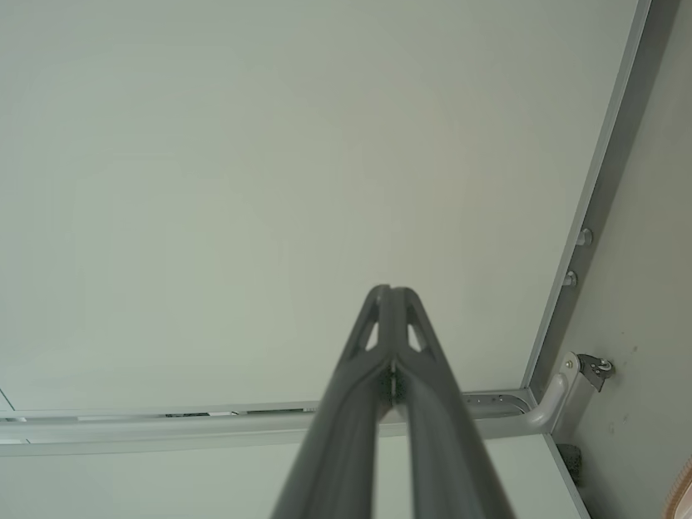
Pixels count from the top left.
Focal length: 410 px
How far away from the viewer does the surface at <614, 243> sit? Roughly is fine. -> approximately 0.70 m
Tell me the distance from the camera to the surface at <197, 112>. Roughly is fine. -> approximately 0.61 m
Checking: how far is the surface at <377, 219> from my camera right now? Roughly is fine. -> approximately 0.70 m
